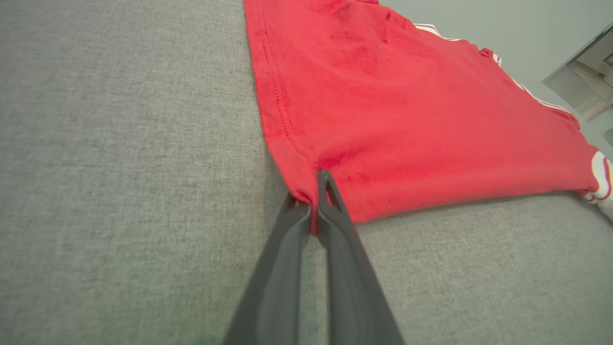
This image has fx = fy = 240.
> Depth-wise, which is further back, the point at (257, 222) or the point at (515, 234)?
The point at (515, 234).
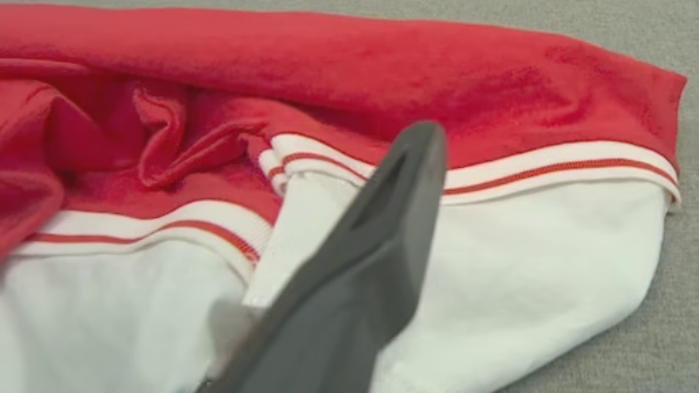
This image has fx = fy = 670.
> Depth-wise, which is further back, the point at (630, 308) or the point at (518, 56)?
The point at (518, 56).
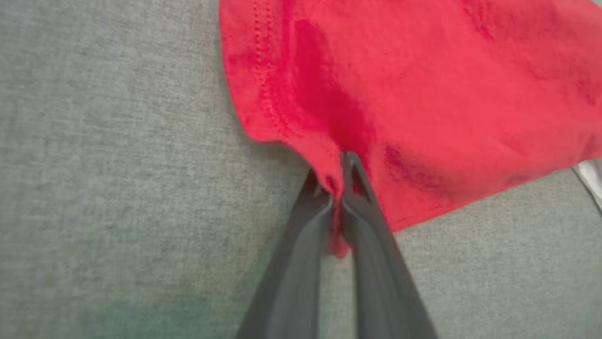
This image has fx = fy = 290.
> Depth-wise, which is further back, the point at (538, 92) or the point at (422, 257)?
The point at (538, 92).
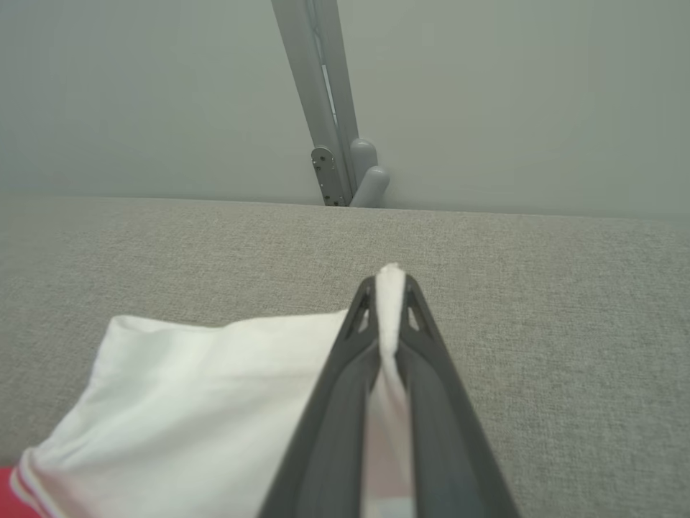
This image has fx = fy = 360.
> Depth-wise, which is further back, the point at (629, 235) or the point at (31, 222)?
The point at (31, 222).
